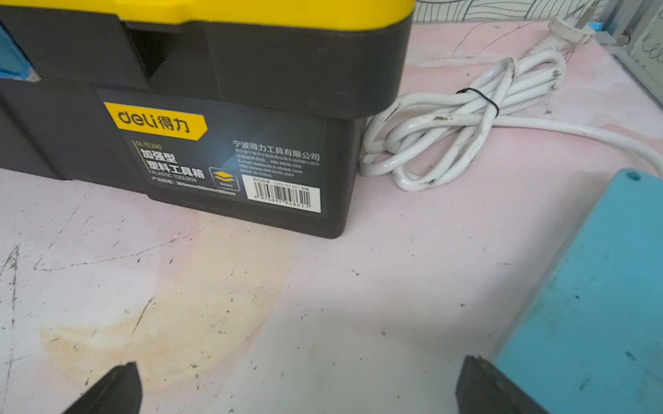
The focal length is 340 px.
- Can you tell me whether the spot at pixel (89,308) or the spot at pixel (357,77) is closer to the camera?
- the spot at pixel (357,77)
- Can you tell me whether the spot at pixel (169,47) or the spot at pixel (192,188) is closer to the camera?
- the spot at pixel (169,47)
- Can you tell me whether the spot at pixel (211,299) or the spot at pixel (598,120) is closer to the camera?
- the spot at pixel (211,299)
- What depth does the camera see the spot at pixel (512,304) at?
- 19.0 cm
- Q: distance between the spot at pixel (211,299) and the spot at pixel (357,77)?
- 13.8 cm
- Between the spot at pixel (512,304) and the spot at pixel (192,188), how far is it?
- 18.1 cm
